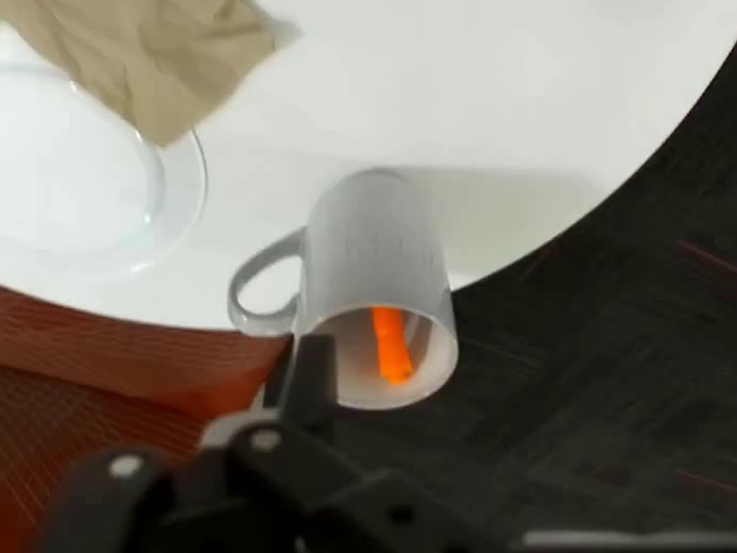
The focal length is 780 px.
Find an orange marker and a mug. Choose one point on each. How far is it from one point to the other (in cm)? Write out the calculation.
Orange marker: at (392, 347), depth ≈ 45.4 cm
Mug: at (367, 247), depth ≈ 42.6 cm
Offset in the image plane ≈ 5.9 cm
Depth offset = 45.4 − 42.6 = 2.8 cm
Total distance = √(offset in the image plane² + depth offset²) = √(5.9² + 2.8²) = 6.5 cm
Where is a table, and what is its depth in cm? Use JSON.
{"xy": [477, 29], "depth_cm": 42.1}
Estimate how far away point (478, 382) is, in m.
1.787
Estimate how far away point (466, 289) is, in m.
1.582
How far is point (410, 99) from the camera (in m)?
0.449
